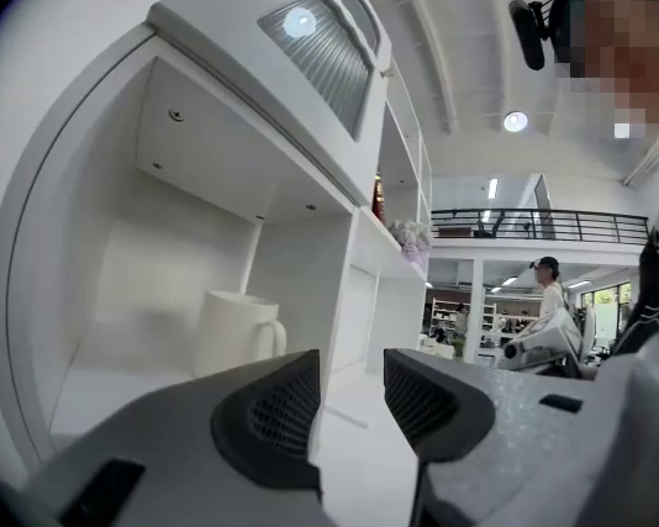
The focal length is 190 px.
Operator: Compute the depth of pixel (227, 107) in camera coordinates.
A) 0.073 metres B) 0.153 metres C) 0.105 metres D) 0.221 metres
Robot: C
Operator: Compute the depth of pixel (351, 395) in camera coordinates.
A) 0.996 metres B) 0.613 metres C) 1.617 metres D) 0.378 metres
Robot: B
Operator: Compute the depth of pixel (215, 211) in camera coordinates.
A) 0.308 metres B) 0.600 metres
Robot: A
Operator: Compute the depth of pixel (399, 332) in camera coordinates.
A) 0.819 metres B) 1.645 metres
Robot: A
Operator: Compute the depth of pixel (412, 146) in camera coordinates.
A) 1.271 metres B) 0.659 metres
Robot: B
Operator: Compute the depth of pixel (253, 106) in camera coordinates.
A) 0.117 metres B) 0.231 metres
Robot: A
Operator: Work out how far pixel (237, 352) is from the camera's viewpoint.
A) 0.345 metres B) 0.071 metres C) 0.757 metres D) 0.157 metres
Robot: D
